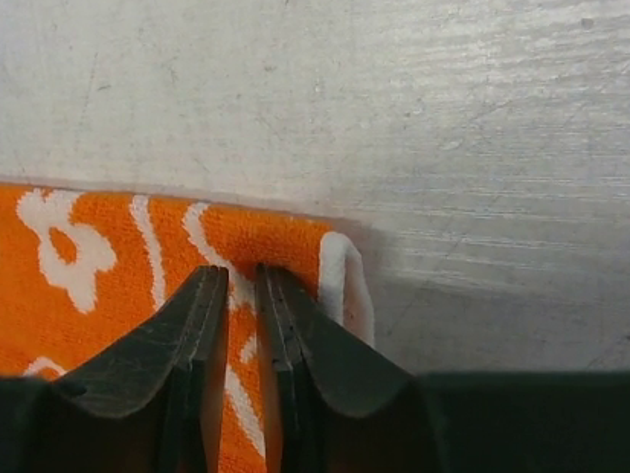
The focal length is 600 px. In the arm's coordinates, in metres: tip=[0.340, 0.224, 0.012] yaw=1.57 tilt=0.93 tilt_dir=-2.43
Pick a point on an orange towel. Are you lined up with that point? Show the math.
Orange towel: pixel (41, 275)
Where the gripper would land if lowered vertically: (239, 269)
Gap right in the picture ≈ -0.103 m
Gap up in the picture ≈ -0.028 m
Picture right, in the arm's axes = (cos(yaw), sin(yaw)) = (cos(1.57), sin(1.57)) = (0.001, 1.000)
Picture up, in the arm's axes = (-sin(yaw), cos(yaw)) = (-1.000, 0.001)
Move = gap right × picture right + gap up × picture up = -0.103 × (0.001, 1.000) + (-0.028) × (-1.000, 0.001) = (0.028, -0.103) m
Target = tip + move = (0.340, 0.224) + (0.028, -0.103) = (0.368, 0.121) m
Distance to move = √(0.028² + (-0.103)²) = 0.107 m
Lined up (within 0.02 m)? 0.107 ≥ 0.02, so no
